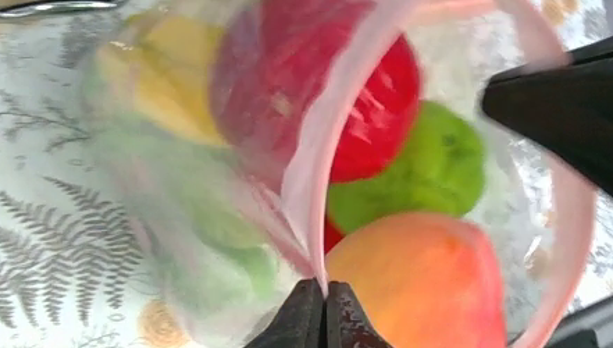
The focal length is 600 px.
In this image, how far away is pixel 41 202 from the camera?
40.0cm

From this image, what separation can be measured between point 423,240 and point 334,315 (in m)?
0.081

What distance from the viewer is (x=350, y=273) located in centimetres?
18.5

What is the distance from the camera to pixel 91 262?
0.408 m

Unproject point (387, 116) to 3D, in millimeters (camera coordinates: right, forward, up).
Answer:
(27, 198, 19)

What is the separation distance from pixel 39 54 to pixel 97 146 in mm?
72

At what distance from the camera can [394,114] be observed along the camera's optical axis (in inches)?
7.82

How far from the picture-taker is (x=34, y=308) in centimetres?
38.6

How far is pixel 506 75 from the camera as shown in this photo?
0.674ft

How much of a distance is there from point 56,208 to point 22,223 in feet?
0.074

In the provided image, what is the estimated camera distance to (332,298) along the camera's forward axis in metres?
0.126

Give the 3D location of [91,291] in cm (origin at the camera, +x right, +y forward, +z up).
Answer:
(-14.5, 40.5, -8.0)

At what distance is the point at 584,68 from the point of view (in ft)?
0.606

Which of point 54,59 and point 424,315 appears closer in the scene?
point 424,315

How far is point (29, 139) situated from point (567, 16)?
621 millimetres

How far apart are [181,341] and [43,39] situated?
0.229 meters

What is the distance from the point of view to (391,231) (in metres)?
0.194

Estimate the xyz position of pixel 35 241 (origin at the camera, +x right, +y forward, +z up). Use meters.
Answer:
(-0.176, 0.394, -0.045)

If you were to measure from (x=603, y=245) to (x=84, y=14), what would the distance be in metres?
0.609
